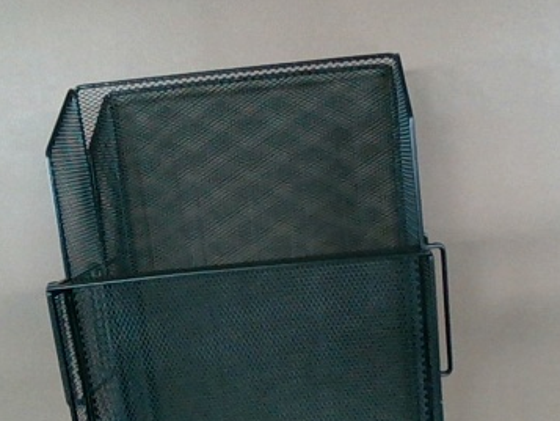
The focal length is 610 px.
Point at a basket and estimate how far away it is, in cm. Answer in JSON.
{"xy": [243, 310], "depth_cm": 54.2}
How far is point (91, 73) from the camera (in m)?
0.522
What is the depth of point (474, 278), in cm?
54.0
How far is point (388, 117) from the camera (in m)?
0.516
